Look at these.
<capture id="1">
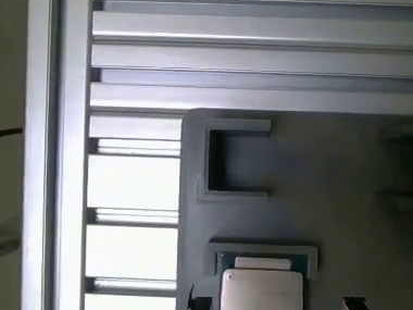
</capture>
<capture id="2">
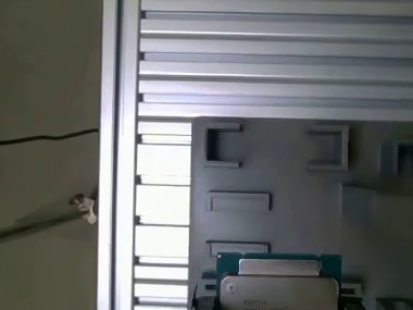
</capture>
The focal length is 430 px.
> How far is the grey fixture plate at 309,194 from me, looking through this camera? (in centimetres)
The grey fixture plate at 309,194 sits about 39.8 cm away.
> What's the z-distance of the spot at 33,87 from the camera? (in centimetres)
It's about 132.1 cm away.
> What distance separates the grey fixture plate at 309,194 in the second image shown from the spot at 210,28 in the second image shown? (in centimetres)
I get 18.4 cm.
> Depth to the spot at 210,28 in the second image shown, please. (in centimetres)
It's about 42.0 cm away.
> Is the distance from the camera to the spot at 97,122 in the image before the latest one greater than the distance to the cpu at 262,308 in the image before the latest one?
Yes.
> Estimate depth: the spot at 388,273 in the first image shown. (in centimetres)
Around 22.3 cm.
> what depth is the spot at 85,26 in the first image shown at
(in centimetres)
I'd say 25.1 cm.
